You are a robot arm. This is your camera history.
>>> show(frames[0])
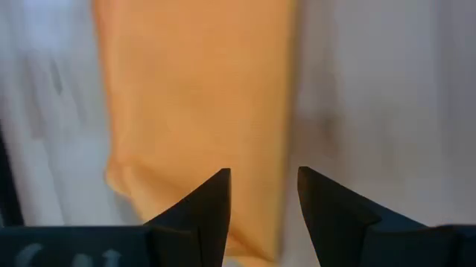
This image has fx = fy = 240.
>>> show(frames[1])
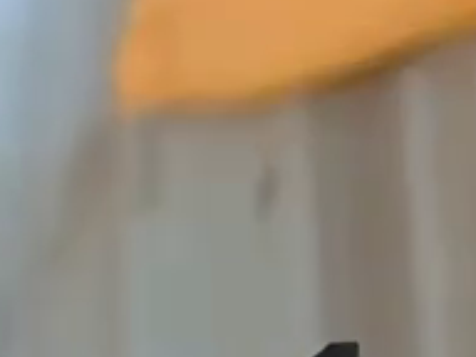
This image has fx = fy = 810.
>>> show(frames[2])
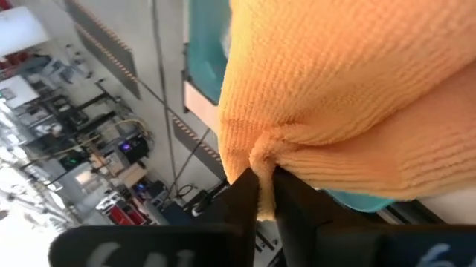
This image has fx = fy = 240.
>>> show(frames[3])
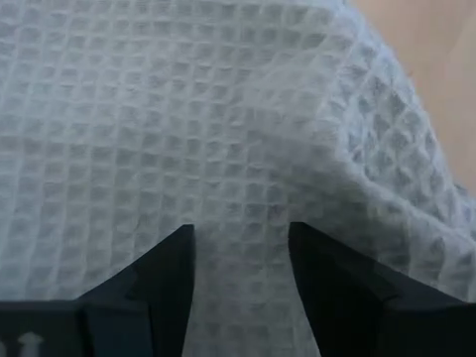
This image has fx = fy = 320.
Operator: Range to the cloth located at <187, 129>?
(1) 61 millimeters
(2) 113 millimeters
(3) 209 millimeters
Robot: (2) 113 millimeters
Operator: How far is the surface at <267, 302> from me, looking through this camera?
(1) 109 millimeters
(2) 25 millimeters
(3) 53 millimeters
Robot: (1) 109 millimeters
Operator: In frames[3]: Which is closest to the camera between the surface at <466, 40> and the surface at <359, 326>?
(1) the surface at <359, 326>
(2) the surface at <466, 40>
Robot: (1) the surface at <359, 326>
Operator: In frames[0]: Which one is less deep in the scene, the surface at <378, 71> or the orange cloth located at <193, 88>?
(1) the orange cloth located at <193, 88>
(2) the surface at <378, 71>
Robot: (2) the surface at <378, 71>
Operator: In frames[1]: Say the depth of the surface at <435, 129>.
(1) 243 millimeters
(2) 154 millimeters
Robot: (1) 243 millimeters
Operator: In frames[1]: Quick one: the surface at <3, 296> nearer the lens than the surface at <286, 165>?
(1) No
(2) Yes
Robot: (1) No
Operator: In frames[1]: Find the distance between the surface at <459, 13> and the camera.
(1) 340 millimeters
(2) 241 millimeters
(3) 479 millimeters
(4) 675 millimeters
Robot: (2) 241 millimeters
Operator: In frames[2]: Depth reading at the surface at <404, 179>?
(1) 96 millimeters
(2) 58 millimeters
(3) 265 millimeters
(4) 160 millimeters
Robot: (1) 96 millimeters
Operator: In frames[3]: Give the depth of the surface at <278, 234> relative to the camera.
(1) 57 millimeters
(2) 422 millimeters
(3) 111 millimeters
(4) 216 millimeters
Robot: (3) 111 millimeters
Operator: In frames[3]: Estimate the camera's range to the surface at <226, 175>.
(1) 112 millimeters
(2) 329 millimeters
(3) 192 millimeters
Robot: (1) 112 millimeters
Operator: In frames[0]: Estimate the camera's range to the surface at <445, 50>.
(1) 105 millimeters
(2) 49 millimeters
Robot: (1) 105 millimeters
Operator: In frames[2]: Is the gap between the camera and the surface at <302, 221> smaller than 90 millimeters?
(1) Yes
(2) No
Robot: (1) Yes
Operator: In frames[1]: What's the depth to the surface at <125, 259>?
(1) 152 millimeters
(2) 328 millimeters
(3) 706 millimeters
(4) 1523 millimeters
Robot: (2) 328 millimeters
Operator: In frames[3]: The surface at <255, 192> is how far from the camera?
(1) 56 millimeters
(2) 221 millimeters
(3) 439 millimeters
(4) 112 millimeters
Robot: (4) 112 millimeters
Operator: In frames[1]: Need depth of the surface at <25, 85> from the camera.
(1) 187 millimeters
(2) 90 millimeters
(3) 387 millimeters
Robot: (3) 387 millimeters
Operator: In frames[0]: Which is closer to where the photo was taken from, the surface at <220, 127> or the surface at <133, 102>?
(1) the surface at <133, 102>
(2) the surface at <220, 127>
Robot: (2) the surface at <220, 127>
